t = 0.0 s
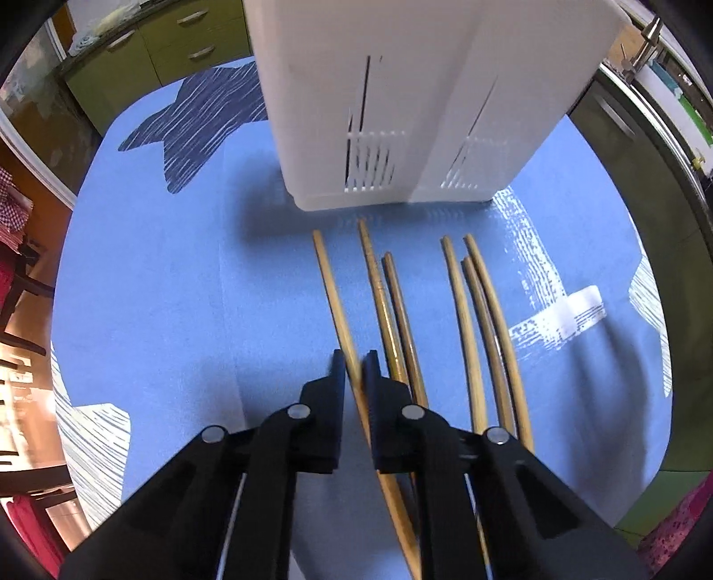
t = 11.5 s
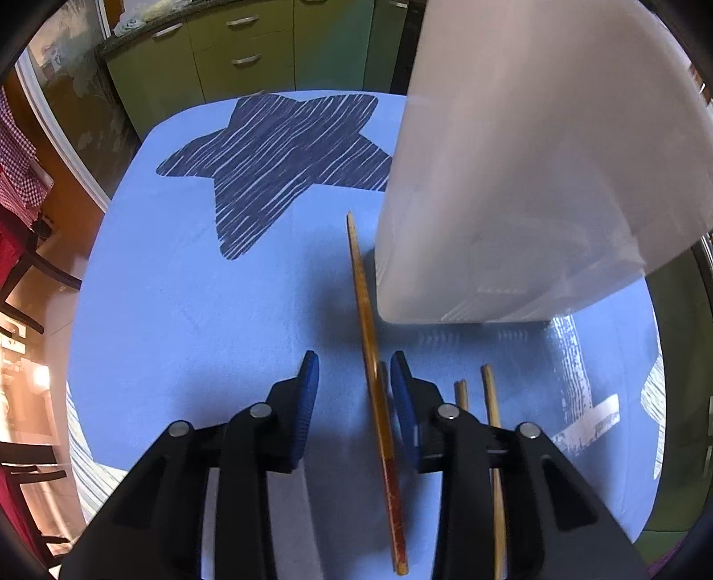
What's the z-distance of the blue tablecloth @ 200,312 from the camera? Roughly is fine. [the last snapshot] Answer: 14 centimeters
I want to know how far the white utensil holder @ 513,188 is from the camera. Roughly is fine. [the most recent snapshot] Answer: 5 centimeters
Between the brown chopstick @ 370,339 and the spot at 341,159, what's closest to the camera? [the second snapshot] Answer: The brown chopstick @ 370,339
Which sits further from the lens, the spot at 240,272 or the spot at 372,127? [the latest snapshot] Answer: The spot at 372,127
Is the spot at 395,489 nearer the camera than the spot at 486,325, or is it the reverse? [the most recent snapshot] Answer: The spot at 395,489
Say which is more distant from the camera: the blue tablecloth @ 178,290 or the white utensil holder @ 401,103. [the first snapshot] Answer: The blue tablecloth
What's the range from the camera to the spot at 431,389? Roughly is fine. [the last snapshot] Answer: 9 centimeters
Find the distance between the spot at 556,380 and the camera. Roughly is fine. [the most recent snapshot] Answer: 15 centimeters
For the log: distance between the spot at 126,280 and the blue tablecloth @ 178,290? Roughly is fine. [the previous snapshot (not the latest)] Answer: 5 centimeters
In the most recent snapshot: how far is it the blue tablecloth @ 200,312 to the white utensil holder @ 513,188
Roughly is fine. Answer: 16 centimeters
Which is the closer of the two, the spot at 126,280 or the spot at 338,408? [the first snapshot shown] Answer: The spot at 338,408
